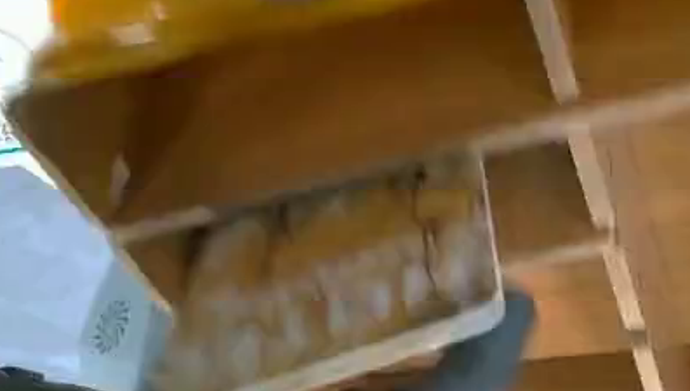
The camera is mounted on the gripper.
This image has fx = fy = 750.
From the viewpoint of this photo, the point at 305,310 is 3.9 in away.
The real-world distance between the card seen at 336,284 and the point at 124,317 is approximately 44.5 in.
From the viewpoint of this photo, the point at 124,317 is 45.8 in away.
By my estimate, the card seen at 336,284 is 4.0 in from the camera.
The picture puts the point at 371,119 at a depth of 5.1 in.
In this photo, of the point at 553,98 and the point at 119,193, the more distant one is the point at 119,193.
The segment joining the point at 421,195 and the point at 400,275 has a length of 0.8 in.
